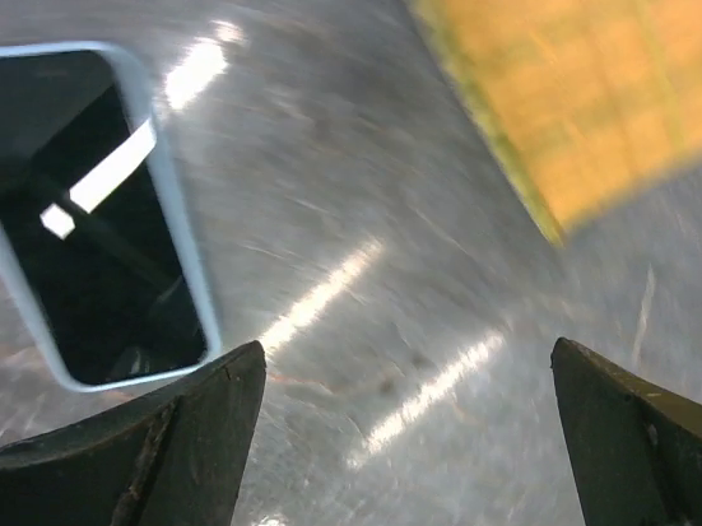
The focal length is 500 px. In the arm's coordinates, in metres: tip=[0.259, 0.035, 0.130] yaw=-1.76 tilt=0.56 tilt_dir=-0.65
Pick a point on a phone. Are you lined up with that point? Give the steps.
Phone: at (98, 259)
Where the gripper would land: (347, 244)
Offset right in the image ≈ -0.115 m
Offset up in the image ≈ 0.003 m
Image right, in the arm's axes = (cos(yaw), sin(yaw)) = (cos(-1.76), sin(-1.76)) = (-0.188, -0.982)
Image up, in the arm's axes = (-sin(yaw), cos(yaw)) = (0.982, -0.188)
Move = offset right * image right + offset up * image up = -0.115 * (-0.188, -0.982) + 0.003 * (0.982, -0.188) = (0.025, 0.112) m
Goal = tip + move = (0.259, 0.035) + (0.025, 0.112) = (0.284, 0.147) m
Length of the move = sqrt(0.025^2 + 0.112^2) = 0.115 m
Lined up (within 0.02 m)? 0.115 >= 0.02, so no
